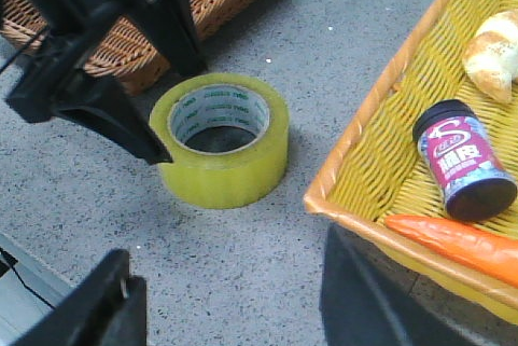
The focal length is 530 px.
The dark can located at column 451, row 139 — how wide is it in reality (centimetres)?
4.3 centimetres
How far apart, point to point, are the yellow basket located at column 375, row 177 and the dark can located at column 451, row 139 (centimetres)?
5.8 centimetres
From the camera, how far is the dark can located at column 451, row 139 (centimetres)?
37.4 centimetres
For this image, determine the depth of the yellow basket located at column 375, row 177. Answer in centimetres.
38.1 centimetres
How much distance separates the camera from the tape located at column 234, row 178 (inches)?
15.3 inches
